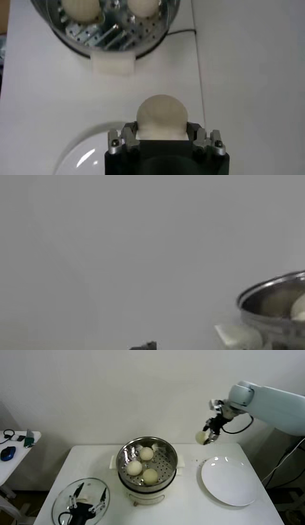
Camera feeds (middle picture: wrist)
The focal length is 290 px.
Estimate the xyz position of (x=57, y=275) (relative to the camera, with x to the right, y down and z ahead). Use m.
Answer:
(-0.206, 0.030, 0.678)

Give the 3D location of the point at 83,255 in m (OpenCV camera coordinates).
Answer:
(-0.148, -0.014, 0.672)

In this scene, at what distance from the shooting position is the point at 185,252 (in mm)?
662

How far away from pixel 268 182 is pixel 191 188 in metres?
0.180

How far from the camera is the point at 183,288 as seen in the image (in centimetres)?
67.1

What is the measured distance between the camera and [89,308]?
0.683m

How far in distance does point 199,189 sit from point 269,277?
263 millimetres

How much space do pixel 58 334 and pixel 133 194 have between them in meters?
0.358

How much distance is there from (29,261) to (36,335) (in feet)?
0.549

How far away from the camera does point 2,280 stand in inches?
26.95

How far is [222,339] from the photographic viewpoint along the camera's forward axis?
354 mm

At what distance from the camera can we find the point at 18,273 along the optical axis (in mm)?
682

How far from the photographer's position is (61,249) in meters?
0.672

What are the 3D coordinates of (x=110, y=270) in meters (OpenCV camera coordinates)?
(-0.090, 0.019, 0.673)

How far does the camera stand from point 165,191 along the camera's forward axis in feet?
2.140

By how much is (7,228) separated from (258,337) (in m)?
0.576

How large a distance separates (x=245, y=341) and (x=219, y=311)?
0.349 metres

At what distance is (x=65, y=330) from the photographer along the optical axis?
69.0 centimetres
